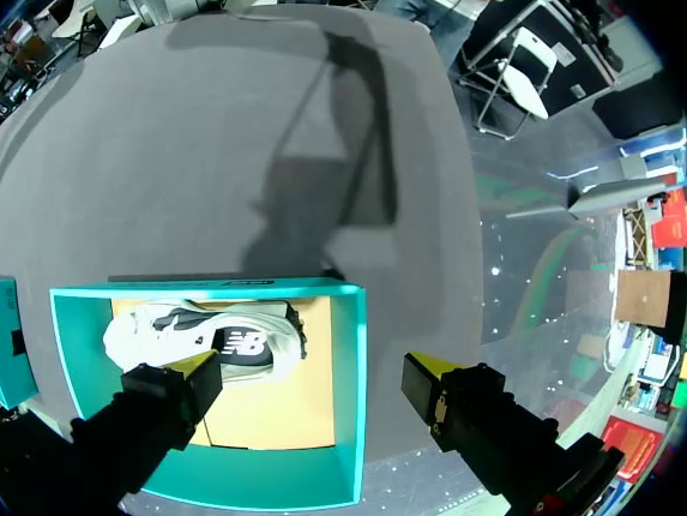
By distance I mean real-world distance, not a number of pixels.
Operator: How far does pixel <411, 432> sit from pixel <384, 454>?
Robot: About 7 centimeters.
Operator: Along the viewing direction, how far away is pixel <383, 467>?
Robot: About 103 centimeters.
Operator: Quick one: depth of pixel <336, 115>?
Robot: About 37 centimeters.
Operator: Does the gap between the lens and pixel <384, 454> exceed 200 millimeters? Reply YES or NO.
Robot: YES.
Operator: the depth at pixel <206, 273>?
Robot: About 32 centimeters.
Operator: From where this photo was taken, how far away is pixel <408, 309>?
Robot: About 38 centimeters.
